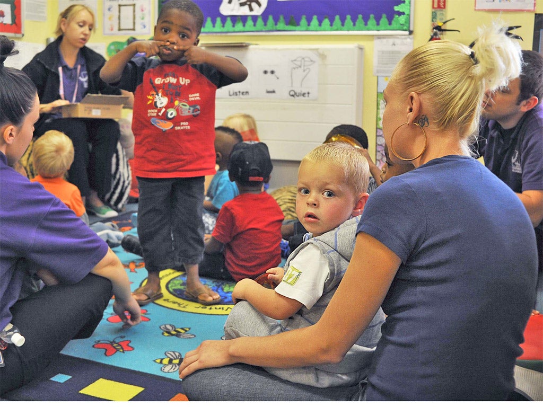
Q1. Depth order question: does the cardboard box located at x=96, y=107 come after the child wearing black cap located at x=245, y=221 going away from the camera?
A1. Yes

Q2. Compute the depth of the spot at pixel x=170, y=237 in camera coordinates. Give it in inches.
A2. About 127.1 in

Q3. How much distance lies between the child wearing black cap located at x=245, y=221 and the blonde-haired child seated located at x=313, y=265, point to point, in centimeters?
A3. About 125.0 cm

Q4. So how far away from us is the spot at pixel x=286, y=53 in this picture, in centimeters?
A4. About 503.2 cm

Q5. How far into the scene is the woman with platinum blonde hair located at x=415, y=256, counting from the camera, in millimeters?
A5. About 1752 mm

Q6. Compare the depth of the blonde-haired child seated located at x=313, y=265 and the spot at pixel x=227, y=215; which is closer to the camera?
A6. The blonde-haired child seated located at x=313, y=265

